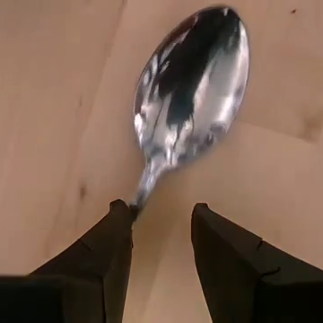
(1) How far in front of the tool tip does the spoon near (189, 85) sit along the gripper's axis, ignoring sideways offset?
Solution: 9 mm from the fingertips.
